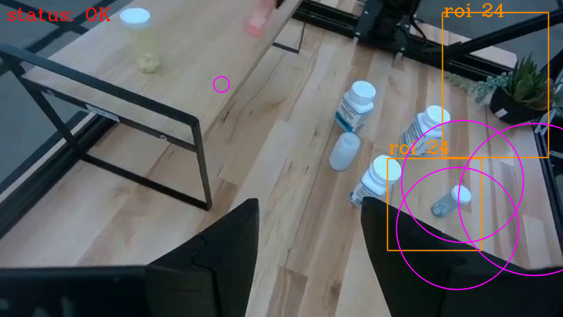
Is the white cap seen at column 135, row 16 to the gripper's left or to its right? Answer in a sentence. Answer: That's left.
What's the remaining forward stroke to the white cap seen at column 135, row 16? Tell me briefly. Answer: 20.5 cm ahead.
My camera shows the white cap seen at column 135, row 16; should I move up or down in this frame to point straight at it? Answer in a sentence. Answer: Nudge it up.
